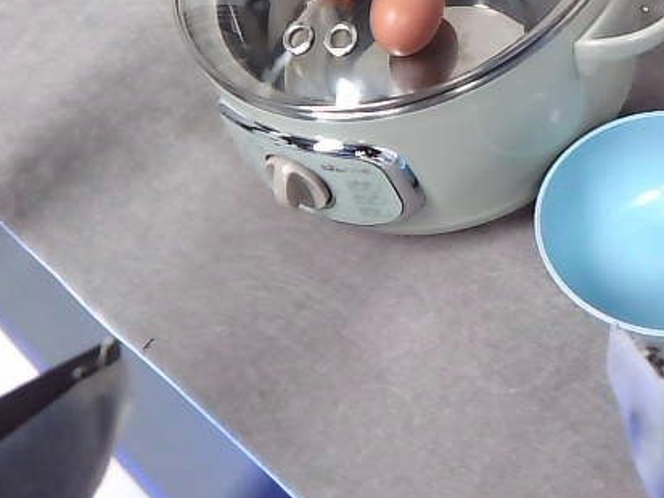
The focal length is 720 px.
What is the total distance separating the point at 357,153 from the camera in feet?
1.112

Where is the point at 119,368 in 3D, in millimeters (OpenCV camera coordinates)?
(-36, 20, 127)

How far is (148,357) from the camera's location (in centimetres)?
46.2

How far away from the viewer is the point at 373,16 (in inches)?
16.56

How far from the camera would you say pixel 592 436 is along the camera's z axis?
35.3 cm

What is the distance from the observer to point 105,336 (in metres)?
0.484

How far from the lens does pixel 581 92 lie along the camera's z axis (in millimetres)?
341

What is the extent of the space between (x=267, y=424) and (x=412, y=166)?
0.566 ft

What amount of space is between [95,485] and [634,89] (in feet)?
1.308

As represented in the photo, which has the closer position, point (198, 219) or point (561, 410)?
point (561, 410)

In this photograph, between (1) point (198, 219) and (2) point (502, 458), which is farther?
(1) point (198, 219)

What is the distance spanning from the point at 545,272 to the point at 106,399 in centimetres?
31.6

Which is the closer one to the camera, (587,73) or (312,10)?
(587,73)

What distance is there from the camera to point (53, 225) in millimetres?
537

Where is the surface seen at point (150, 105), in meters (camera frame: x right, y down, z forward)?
(-0.138, -0.110, 0.560)

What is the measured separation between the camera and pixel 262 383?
42.7 centimetres

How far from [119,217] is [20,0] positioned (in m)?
0.291

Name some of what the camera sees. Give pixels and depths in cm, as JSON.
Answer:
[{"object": "steamer", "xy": [491, 143], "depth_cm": 34.0}, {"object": "brown egg", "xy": [409, 7], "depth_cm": 40.7}]
